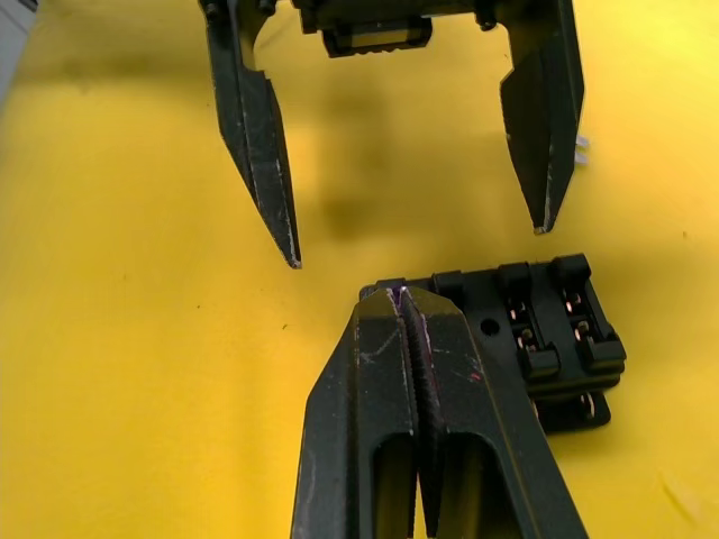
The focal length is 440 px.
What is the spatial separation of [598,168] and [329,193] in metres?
0.097

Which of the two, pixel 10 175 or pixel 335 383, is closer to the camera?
pixel 335 383

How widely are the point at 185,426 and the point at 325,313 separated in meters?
0.050

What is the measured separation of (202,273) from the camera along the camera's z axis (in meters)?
0.145

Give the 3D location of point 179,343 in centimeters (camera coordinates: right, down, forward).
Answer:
(-5.5, 2.4, 13.4)

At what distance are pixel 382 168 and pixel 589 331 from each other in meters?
0.088

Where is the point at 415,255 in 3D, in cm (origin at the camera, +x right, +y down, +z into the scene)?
(1.8, -0.3, 14.6)

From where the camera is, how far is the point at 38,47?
0.204 m

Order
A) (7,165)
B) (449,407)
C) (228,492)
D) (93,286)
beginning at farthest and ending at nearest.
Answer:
(7,165)
(93,286)
(228,492)
(449,407)

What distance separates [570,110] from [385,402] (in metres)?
0.099

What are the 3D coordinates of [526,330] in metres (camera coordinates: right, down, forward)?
(0.044, 0.018, 0.118)

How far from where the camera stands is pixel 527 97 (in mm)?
128

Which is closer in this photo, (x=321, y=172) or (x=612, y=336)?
(x=612, y=336)

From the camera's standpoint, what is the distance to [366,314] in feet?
0.261

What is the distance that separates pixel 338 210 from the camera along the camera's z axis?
15.5 centimetres

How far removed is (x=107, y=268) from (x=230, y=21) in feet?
0.288

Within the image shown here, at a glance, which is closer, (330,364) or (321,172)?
(330,364)

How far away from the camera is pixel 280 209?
0.377ft

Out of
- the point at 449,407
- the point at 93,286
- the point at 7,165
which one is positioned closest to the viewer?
the point at 449,407

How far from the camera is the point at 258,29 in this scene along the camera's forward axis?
133 millimetres

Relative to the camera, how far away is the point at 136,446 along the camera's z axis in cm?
11.9

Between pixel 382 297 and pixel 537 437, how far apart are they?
0.042 meters

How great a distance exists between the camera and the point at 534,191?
0.129 metres
